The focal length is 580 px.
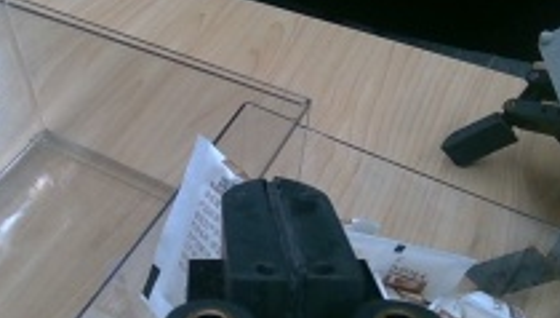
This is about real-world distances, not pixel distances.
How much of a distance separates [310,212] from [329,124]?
0.32 m

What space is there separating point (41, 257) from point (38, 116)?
103 millimetres

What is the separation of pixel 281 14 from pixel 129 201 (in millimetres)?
232

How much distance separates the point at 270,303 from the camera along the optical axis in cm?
8.0

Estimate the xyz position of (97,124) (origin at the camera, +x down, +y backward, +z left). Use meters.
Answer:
(-0.022, -0.352, 0.114)

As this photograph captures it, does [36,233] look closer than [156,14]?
Yes

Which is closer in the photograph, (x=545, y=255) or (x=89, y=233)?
(x=545, y=255)

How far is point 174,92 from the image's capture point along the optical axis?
11.68 inches

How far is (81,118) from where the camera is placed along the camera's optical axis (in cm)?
35.6

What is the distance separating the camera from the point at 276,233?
9.4 centimetres

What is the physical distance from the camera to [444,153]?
0.41 m

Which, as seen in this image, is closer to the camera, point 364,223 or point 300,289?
point 300,289

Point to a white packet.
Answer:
(196,207)

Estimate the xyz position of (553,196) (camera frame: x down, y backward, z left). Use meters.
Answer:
(0.025, -0.389, -0.172)

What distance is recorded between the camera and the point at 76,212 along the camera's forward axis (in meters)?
0.35

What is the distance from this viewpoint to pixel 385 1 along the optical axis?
824 millimetres

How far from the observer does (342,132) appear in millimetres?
414

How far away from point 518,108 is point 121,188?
249mm
